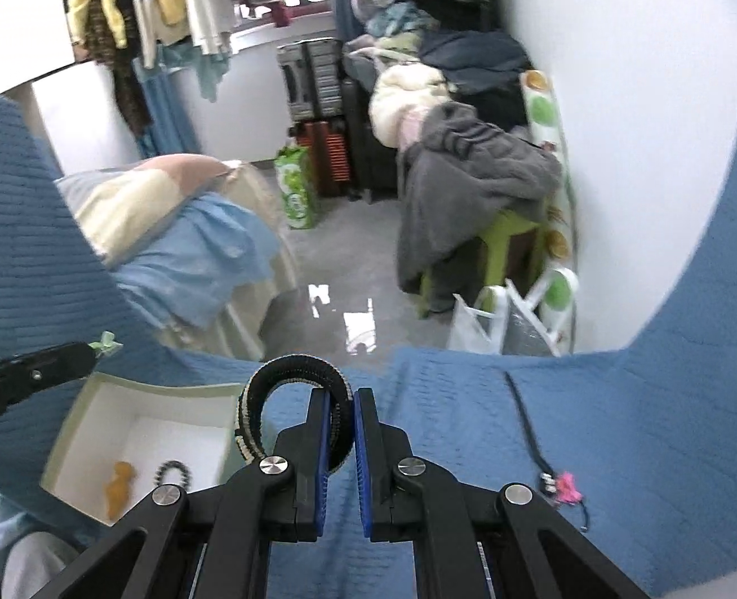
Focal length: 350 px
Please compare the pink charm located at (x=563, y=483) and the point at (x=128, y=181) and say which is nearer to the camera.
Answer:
the pink charm located at (x=563, y=483)
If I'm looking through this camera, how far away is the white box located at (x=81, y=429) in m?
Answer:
0.300 metres
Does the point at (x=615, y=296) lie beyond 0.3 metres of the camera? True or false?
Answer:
true
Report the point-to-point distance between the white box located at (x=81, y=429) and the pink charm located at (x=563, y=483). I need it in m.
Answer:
0.578 metres
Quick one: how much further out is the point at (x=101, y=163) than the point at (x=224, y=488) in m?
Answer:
1.579 metres
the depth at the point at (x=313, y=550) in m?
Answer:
0.276 metres
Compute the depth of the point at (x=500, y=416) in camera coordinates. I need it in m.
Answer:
0.380 metres
